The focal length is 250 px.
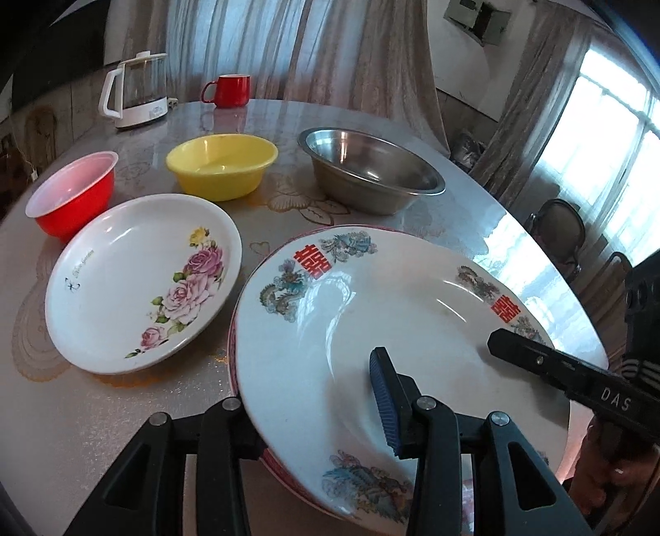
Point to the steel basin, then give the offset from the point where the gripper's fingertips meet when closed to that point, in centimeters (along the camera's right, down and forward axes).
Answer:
[371,169], offset (5.9, -19.2, 17.6)

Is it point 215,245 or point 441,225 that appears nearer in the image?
point 215,245

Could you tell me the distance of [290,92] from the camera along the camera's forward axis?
132.5cm

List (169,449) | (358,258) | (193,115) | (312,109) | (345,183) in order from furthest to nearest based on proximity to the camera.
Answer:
1. (312,109)
2. (193,115)
3. (345,183)
4. (358,258)
5. (169,449)

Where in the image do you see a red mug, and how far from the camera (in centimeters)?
[230, 89], 42.9 centimeters

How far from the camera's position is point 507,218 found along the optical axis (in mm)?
415

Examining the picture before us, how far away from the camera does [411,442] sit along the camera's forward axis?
6.4 centimetres

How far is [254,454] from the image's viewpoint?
0.068 metres

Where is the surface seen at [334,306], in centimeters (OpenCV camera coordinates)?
(0.4, 1.0, 14.4)

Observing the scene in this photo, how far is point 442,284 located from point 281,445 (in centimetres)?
15.2

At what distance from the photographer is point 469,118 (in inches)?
77.50

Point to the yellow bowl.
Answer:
(222, 167)

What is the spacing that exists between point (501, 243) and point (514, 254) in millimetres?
30

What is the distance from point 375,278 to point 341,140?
8.58 inches

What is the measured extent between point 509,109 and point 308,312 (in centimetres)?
266.7

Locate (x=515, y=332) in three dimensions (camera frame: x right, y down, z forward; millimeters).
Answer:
(136, 32, 144)

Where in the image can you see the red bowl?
[71,194]

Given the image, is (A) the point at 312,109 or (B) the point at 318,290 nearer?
(B) the point at 318,290

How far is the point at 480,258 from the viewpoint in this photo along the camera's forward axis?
27.3 cm

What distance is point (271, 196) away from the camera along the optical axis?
245 millimetres

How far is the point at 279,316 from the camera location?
4.49 inches

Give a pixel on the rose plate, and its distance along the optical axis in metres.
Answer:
[140,280], 0.144 metres

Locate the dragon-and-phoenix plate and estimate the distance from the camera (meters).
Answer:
[363, 313], 0.151 meters
